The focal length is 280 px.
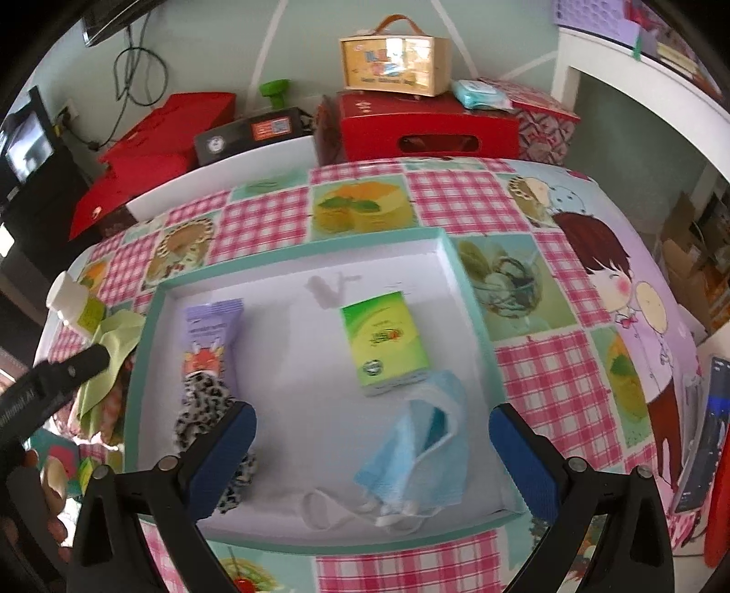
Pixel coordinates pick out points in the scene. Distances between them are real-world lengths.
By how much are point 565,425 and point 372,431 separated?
0.480ft

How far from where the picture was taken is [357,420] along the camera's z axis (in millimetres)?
184

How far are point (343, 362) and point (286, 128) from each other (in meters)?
0.379

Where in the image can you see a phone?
(703, 433)

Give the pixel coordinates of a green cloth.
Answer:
(120, 335)

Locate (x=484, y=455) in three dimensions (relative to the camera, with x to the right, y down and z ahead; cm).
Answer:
(7.7, 9.0, 16.3)

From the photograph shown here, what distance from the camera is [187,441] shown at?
126 mm

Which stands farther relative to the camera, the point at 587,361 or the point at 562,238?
the point at 562,238

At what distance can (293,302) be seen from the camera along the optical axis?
23.8 centimetres

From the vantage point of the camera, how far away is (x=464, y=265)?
247 millimetres

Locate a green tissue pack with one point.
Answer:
[386, 342]

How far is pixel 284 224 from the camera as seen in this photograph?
0.296 meters

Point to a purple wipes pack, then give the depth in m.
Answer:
[208,337], 0.202 m

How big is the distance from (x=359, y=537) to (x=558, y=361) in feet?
0.653

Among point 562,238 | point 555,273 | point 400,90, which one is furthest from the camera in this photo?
point 400,90

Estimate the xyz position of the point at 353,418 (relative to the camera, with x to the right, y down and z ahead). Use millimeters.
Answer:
(-11, 67, 185)

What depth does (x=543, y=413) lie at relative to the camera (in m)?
0.172

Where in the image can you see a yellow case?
[392, 62]

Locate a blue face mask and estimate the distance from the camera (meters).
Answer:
(424,461), 0.124 meters

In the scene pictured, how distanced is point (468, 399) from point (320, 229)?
221 millimetres

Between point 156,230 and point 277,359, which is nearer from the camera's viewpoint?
point 277,359

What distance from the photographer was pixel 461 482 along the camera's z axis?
0.437 feet

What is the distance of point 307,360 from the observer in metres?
0.210
